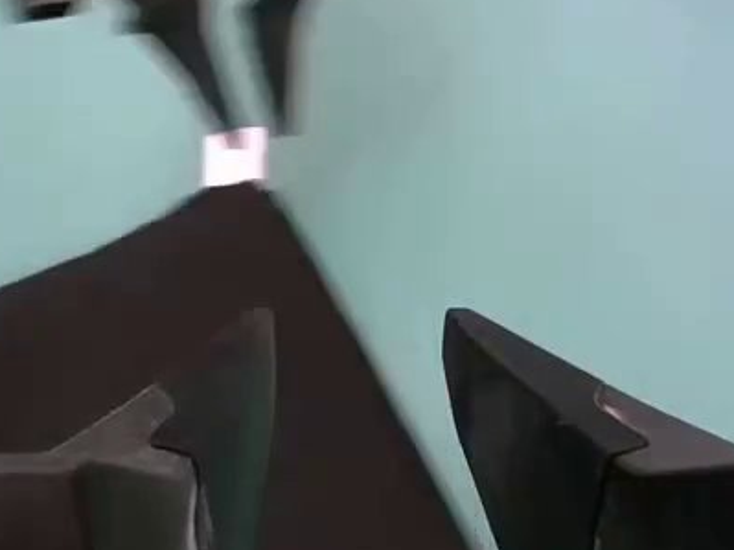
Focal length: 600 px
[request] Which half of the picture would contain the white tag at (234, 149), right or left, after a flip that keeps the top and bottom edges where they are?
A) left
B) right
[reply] B
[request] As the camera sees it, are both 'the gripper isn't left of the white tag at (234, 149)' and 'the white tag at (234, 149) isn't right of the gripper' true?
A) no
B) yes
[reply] B
